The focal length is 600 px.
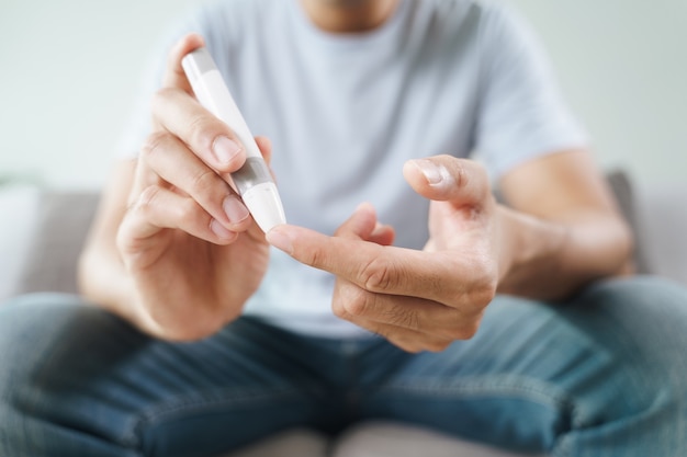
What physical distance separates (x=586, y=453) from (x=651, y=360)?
0.08 metres

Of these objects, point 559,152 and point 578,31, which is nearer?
point 559,152

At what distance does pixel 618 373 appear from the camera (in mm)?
438

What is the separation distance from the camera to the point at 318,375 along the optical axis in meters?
0.56

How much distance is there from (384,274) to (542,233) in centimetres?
22

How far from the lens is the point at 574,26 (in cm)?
101

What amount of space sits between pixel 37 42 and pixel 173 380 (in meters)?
0.83

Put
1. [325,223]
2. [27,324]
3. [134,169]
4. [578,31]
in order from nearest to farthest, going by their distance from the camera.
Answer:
[134,169], [27,324], [325,223], [578,31]

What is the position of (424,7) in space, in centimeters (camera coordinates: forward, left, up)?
(63, -9, 23)

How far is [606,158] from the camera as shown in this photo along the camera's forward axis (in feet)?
3.44

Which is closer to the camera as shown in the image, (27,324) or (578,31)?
(27,324)

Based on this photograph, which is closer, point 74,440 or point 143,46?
point 74,440

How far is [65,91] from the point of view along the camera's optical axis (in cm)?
107

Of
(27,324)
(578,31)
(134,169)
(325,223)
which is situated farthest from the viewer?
(578,31)

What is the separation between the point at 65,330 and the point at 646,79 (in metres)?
0.98

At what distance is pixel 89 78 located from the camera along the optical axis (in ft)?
3.47

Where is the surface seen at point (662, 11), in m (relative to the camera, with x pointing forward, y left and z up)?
(1.00, -0.53, 0.36)

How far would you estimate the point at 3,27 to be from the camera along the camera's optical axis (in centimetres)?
105

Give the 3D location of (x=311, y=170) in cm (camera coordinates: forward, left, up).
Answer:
(56, 3, 5)

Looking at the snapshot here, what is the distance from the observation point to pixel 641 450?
1.35 ft

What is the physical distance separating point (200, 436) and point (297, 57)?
377mm

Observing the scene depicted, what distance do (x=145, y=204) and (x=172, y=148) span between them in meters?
0.03

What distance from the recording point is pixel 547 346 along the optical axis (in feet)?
1.59
